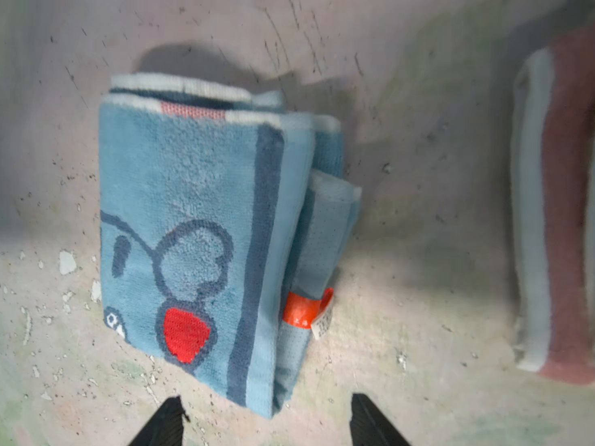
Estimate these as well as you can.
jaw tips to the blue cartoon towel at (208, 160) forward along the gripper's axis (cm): 6.9
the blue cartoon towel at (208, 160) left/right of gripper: left
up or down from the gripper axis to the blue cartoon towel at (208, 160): up
